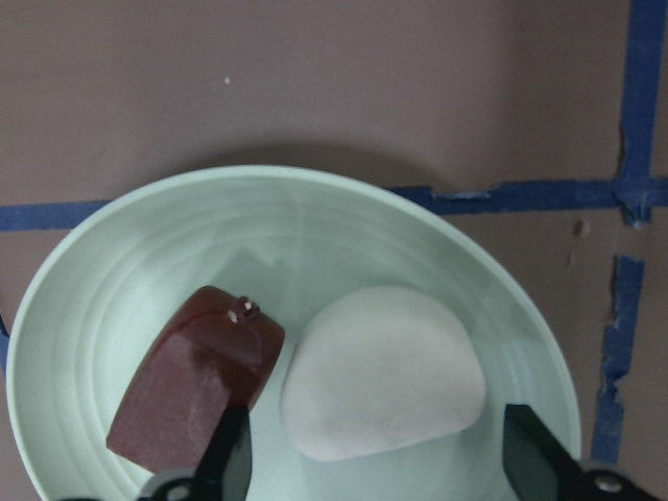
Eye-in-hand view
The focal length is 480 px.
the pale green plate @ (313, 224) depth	16 centimetres.
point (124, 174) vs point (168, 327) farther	Point (124, 174).
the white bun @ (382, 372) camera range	17 centimetres.
